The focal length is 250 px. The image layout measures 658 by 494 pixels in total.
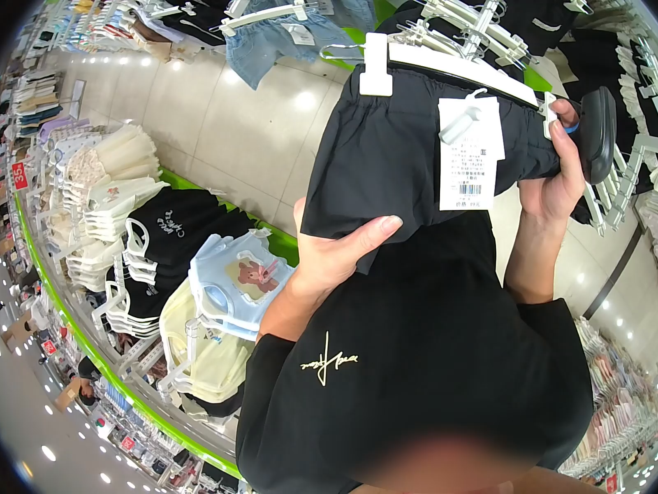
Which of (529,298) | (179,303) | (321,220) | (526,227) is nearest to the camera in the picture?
(321,220)

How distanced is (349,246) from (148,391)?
1050mm

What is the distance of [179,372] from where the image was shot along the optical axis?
0.680m

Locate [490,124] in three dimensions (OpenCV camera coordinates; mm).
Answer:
(139, -108, 168)

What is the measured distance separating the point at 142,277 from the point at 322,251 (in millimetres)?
973

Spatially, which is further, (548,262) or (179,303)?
(179,303)

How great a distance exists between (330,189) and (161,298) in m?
0.998

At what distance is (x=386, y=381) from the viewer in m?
0.199

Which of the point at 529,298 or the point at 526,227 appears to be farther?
the point at 529,298

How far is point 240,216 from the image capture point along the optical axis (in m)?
1.203

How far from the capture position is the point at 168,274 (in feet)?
2.802

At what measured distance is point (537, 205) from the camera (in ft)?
0.700

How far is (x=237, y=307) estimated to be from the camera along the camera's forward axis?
808 mm

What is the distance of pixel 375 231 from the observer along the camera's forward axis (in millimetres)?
215

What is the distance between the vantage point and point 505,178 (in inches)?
7.42

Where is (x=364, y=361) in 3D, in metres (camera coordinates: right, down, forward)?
(0.033, 0.111, 0.226)

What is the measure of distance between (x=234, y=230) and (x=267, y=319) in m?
0.773

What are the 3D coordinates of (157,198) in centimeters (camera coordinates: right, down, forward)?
(-79.1, -21.9, 95.0)

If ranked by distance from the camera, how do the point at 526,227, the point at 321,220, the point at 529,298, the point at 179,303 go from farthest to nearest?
the point at 179,303, the point at 529,298, the point at 526,227, the point at 321,220

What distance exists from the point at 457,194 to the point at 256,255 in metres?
0.962

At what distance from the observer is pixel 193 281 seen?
2.544 feet

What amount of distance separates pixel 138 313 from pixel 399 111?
116.8 cm

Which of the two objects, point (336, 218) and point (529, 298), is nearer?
point (336, 218)
